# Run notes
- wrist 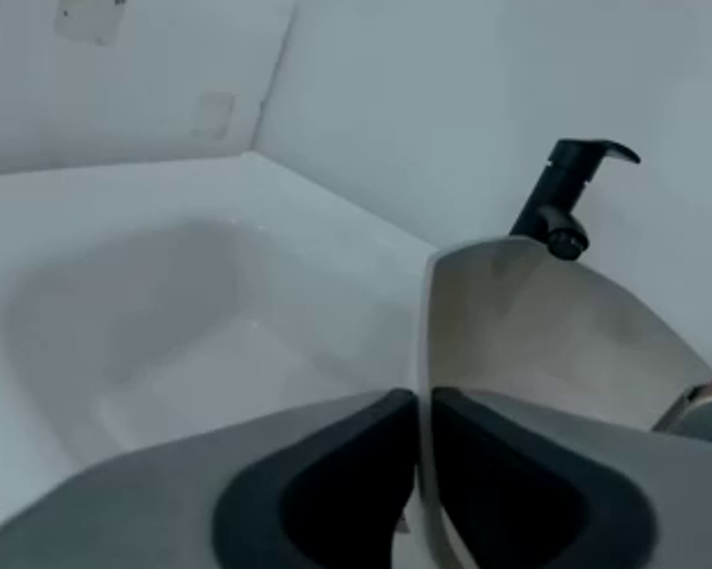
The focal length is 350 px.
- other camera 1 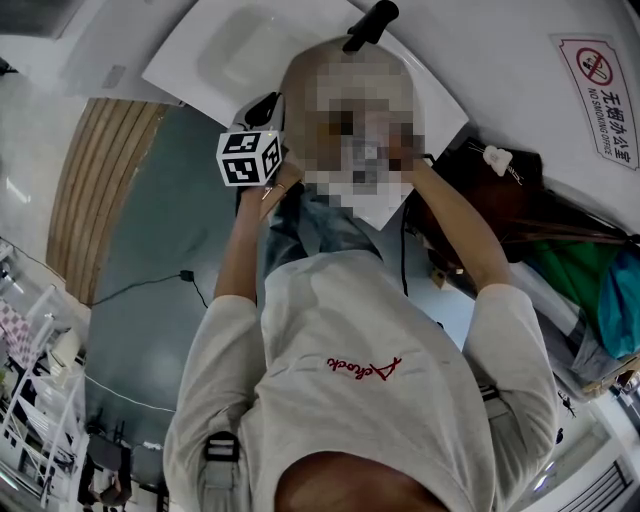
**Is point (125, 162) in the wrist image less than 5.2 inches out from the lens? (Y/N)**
N.

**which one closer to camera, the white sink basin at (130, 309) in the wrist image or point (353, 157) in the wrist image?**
The white sink basin at (130, 309) in the wrist image.

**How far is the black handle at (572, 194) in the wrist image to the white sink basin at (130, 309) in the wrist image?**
14.2 inches.

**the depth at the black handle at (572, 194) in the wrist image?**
9.7 inches.

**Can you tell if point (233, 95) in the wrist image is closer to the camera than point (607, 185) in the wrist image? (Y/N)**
N.

